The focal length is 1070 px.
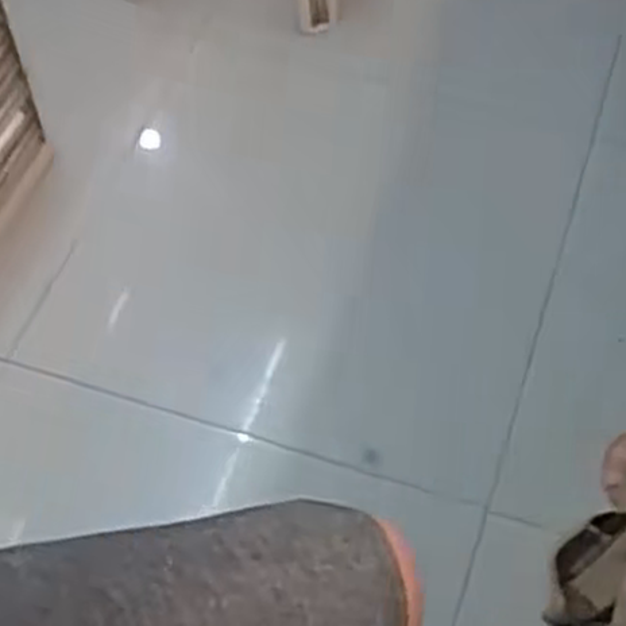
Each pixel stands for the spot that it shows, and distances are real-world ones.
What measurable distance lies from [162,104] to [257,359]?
1.591 feet

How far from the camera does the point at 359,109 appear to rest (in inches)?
66.81

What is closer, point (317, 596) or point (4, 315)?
point (317, 596)

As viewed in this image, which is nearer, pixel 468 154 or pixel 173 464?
pixel 173 464

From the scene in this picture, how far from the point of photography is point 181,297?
2.080 meters

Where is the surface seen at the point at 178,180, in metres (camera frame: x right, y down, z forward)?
(-0.245, -0.243, 1.990)

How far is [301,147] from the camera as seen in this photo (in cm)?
178.1

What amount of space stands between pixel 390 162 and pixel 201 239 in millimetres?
398

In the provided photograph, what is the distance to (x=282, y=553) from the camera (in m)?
0.598

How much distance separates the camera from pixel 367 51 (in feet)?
5.337

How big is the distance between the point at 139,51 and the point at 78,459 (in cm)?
74.3

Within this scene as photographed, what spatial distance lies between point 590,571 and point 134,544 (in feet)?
2.268

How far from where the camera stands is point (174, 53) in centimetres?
174.0

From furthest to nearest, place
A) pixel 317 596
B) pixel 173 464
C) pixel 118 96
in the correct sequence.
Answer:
pixel 118 96 → pixel 173 464 → pixel 317 596

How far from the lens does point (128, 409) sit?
4.318 ft

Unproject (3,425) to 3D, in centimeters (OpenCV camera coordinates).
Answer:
(-38.3, 14.0, 133.9)

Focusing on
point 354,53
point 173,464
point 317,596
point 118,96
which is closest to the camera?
point 317,596

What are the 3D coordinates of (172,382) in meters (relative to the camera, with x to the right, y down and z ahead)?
(-0.265, 0.132, 2.026)

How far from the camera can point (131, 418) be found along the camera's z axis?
51.91 inches

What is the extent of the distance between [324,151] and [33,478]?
0.733 m

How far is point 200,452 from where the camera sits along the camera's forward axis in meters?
1.314

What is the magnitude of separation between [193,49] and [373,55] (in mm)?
295

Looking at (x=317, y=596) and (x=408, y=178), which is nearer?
(x=317, y=596)
